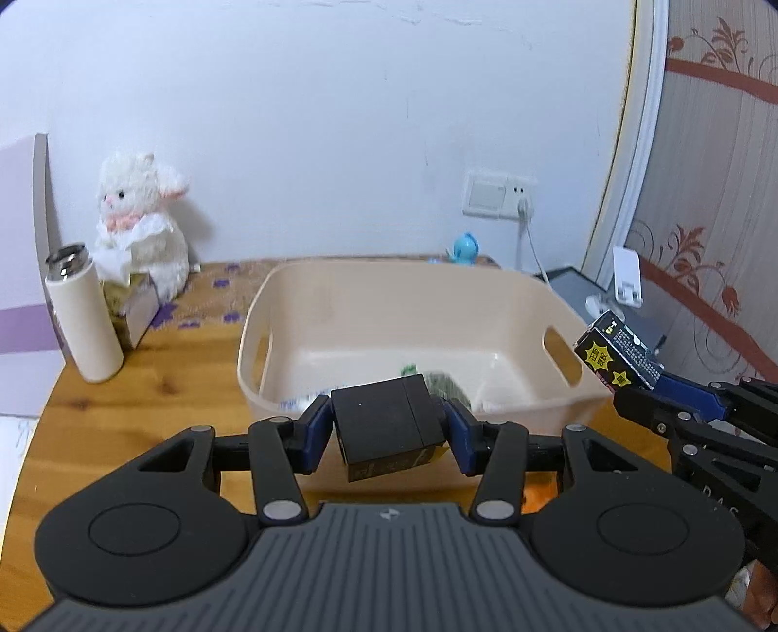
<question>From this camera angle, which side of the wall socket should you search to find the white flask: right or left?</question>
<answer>left</answer>
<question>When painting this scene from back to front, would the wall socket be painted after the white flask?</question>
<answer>no</answer>
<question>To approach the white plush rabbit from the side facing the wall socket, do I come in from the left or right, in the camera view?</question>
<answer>right</answer>
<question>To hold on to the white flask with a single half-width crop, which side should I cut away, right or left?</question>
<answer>right</answer>
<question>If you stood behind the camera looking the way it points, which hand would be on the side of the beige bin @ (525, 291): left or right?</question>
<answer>right</answer>
